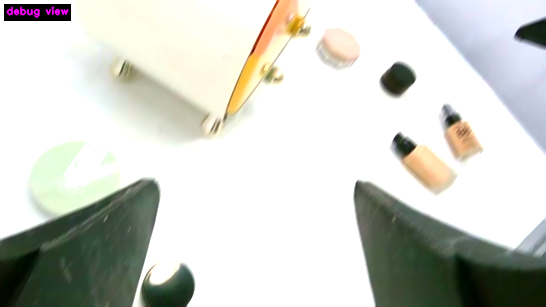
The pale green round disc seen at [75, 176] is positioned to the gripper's left.
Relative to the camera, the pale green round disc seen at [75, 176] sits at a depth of 32.8cm.
